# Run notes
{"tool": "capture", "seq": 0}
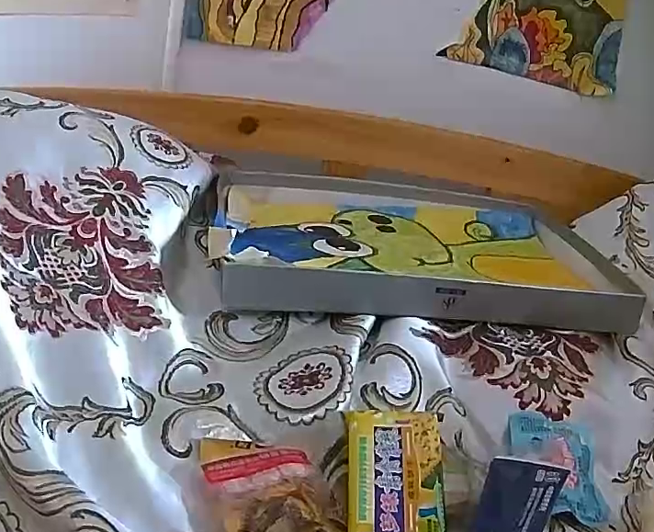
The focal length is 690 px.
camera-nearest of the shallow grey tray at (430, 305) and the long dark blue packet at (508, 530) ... the long dark blue packet
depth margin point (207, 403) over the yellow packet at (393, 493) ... 0.059 meters
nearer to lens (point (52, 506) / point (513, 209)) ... point (52, 506)
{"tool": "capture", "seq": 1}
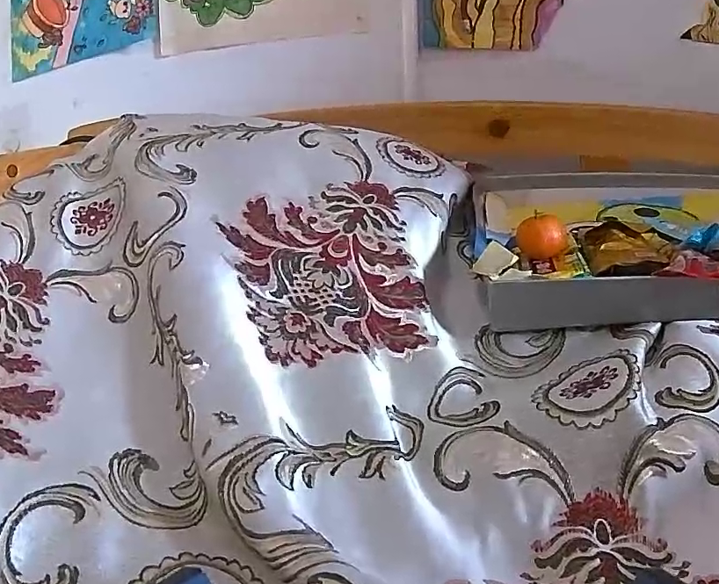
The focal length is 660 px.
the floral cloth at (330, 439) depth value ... 0.323 meters
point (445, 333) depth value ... 0.431 meters
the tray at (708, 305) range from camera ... 0.387 meters
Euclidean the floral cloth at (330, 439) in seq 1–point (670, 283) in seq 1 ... 0.237 meters
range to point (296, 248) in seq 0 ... 0.613 meters
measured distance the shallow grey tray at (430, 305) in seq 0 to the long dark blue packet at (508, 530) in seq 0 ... 0.223 meters
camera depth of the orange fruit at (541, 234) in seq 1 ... 0.454 meters
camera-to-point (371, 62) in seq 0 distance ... 0.779 meters
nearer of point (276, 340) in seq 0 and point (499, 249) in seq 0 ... point (276, 340) in seq 0
